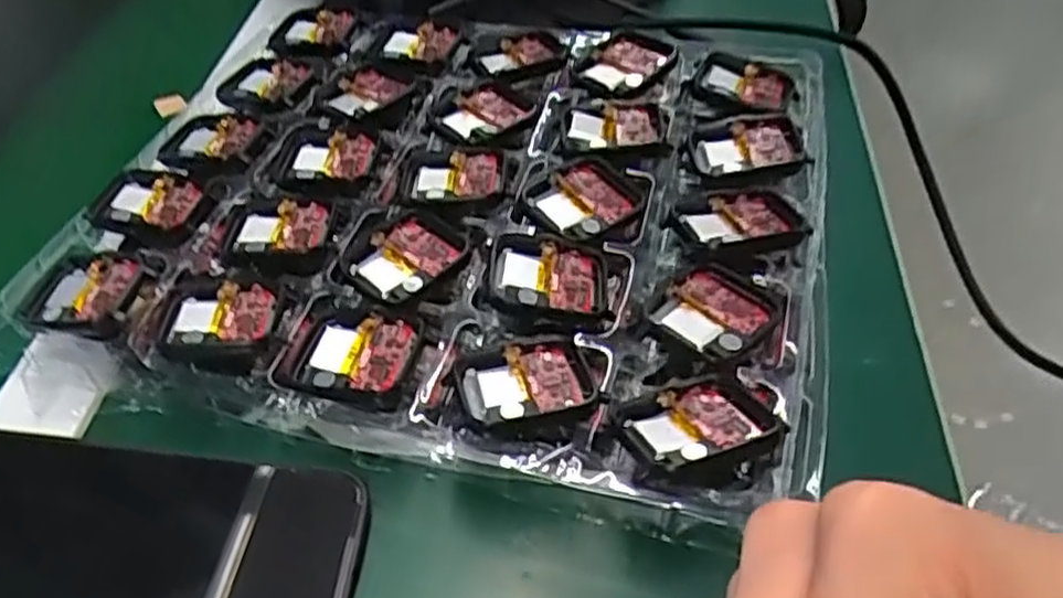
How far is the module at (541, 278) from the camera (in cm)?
29.9
